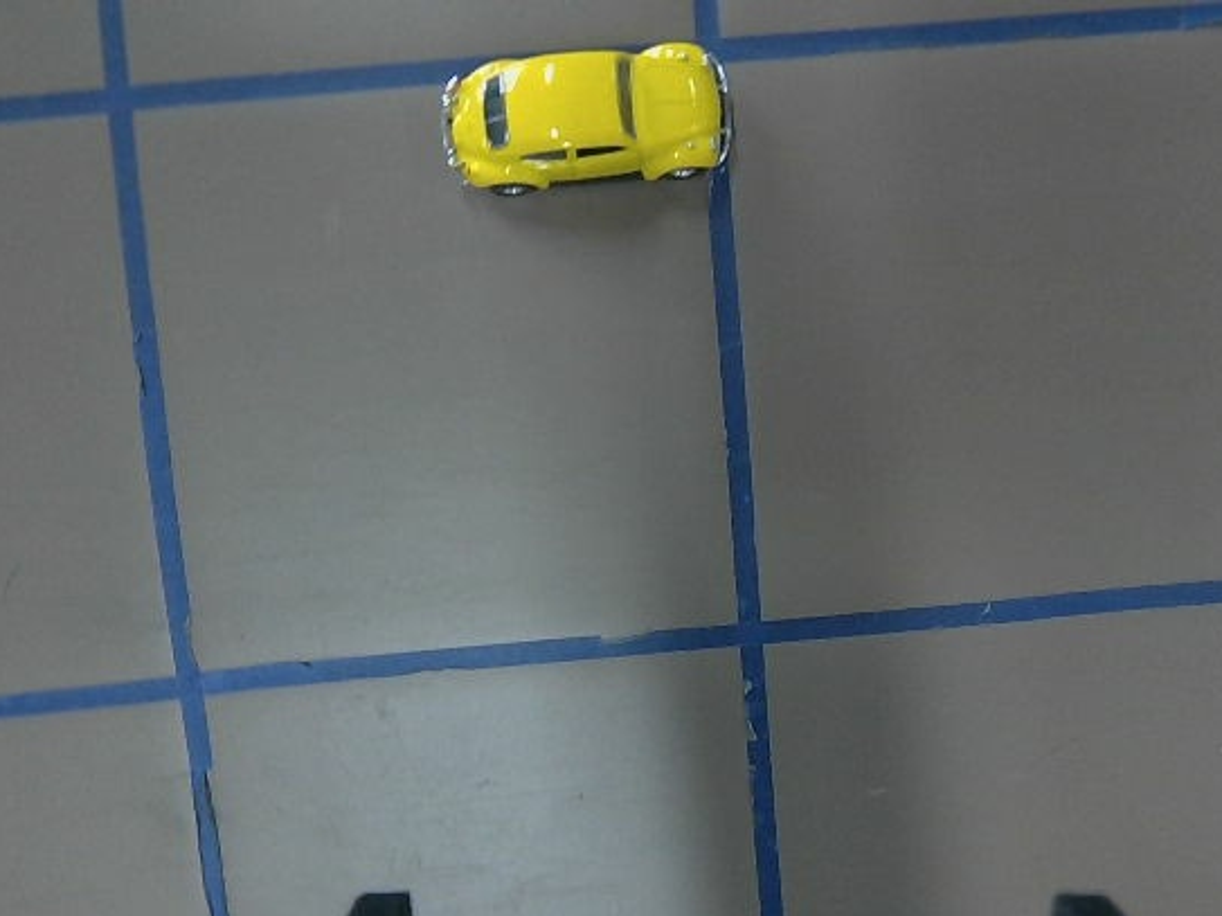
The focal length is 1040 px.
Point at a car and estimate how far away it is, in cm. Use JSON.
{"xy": [559, 118], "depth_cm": 39.3}
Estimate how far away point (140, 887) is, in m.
0.458
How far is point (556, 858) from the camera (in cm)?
46.0
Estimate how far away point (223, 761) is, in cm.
45.3
